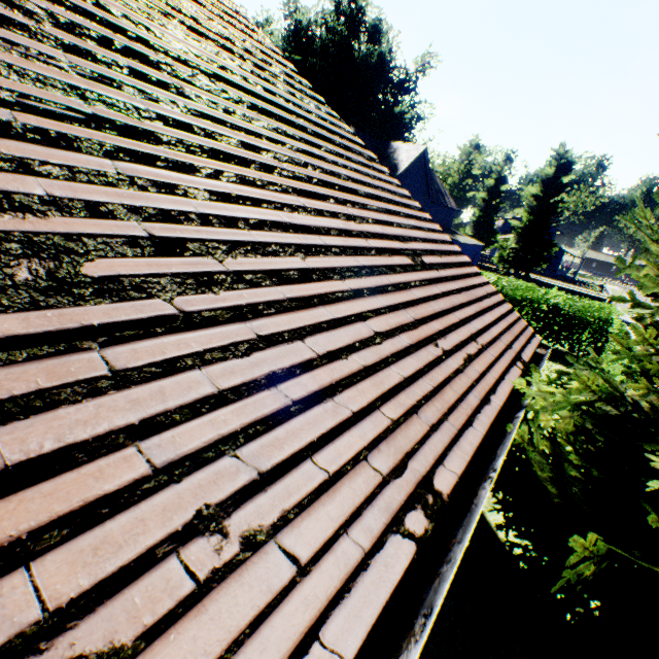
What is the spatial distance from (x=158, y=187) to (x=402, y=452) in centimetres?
207

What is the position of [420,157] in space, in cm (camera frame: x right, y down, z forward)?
(888, -1680, 3209)

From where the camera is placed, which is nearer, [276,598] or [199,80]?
[276,598]

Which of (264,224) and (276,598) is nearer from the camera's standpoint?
(276,598)

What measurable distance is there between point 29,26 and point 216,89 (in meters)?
1.20

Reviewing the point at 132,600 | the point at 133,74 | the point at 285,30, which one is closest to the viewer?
the point at 132,600

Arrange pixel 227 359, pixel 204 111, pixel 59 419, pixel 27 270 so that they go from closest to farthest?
pixel 59 419
pixel 27 270
pixel 227 359
pixel 204 111

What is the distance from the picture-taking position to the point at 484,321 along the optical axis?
439 centimetres

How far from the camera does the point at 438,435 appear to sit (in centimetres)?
241

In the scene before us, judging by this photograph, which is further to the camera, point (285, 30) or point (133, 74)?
point (285, 30)

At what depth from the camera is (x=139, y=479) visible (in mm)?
1106

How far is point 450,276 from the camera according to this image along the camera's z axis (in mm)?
4348

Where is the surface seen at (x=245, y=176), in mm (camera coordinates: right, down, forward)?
(-596, -1086, 2340)

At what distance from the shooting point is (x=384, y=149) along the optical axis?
107 ft

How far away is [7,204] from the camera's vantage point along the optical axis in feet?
4.06

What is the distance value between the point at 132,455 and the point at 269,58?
14.4 feet

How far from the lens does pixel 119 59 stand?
6.71 ft

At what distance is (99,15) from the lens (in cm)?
211

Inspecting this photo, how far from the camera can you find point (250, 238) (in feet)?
6.76

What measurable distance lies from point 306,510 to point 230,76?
11.3ft

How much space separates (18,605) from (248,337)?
114 centimetres

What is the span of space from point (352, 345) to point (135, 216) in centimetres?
143

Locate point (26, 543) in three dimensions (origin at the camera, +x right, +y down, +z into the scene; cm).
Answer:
(-81, 57, 88)
